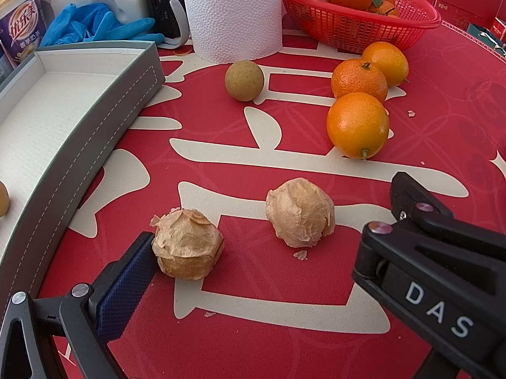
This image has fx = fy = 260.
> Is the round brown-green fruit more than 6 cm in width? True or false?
false
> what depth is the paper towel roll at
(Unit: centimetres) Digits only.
15.5
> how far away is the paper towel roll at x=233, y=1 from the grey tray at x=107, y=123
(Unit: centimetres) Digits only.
11.7
